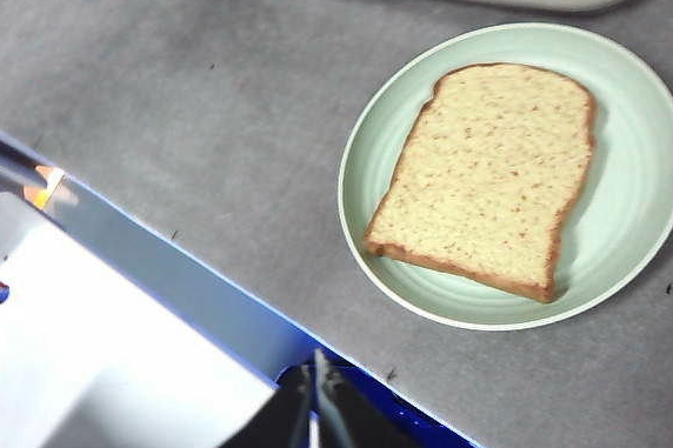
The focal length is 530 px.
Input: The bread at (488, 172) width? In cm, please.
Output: 10.9 centimeters or so.
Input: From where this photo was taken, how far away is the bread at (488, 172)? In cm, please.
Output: Around 32.1 centimeters.
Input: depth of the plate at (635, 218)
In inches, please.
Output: 11.6 inches from the camera.
